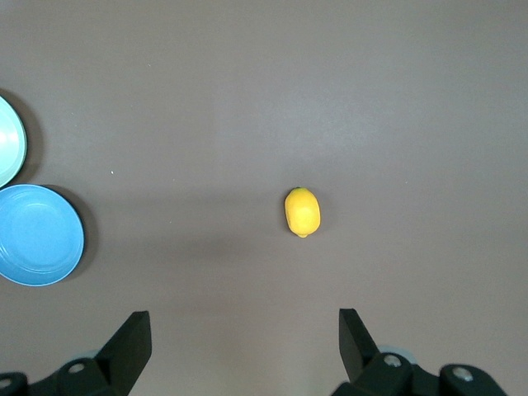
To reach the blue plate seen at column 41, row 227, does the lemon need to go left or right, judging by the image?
left
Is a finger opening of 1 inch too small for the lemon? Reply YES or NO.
YES
